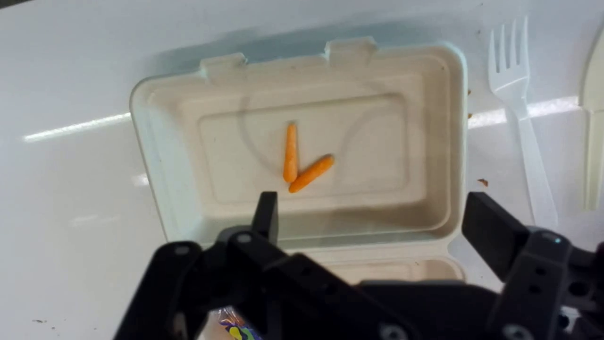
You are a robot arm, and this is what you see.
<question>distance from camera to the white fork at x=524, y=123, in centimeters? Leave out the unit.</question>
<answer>25.7</answer>
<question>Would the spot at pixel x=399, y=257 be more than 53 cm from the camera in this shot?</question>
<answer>no</answer>
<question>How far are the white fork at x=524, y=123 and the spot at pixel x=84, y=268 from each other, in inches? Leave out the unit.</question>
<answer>16.4</answer>
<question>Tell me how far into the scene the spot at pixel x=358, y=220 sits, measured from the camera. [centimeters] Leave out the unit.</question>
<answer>28.8</answer>
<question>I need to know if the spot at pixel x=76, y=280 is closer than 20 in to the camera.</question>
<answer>yes</answer>
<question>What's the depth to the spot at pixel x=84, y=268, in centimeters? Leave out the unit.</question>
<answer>34.7</answer>
